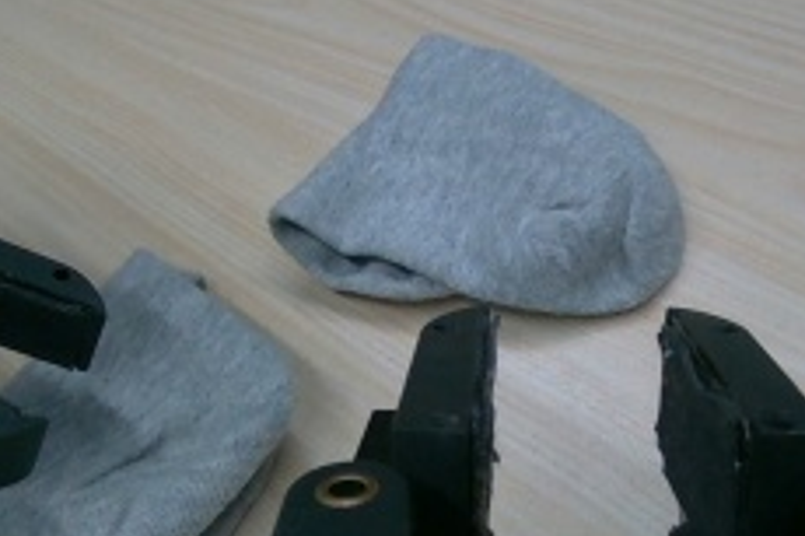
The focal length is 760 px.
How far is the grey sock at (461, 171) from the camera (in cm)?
19.8
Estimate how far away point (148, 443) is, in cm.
17.4
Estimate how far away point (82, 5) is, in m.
0.310
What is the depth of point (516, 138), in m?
0.196
